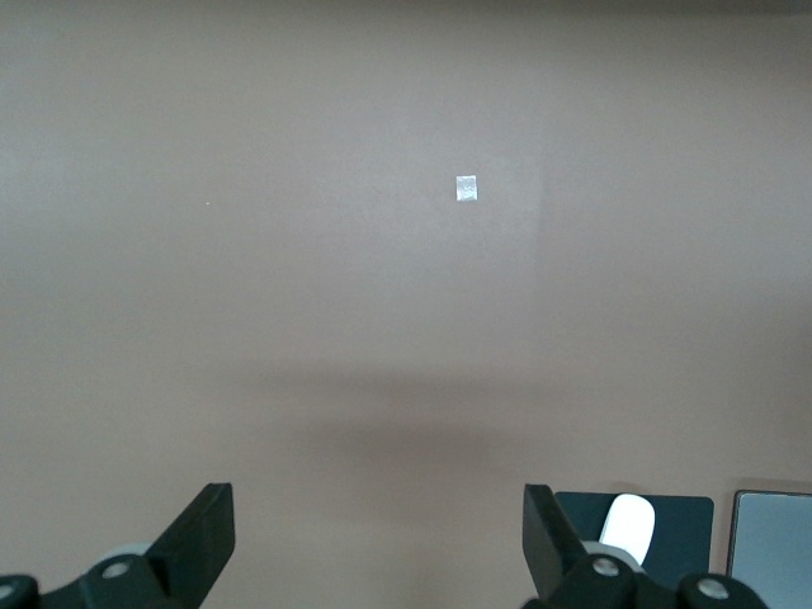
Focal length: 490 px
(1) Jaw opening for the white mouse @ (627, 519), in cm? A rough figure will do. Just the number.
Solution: 6
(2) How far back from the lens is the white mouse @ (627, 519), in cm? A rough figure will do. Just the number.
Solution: 62
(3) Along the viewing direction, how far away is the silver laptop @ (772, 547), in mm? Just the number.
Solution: 624
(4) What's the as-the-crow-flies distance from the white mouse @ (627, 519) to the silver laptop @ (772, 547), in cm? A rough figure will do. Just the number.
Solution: 19
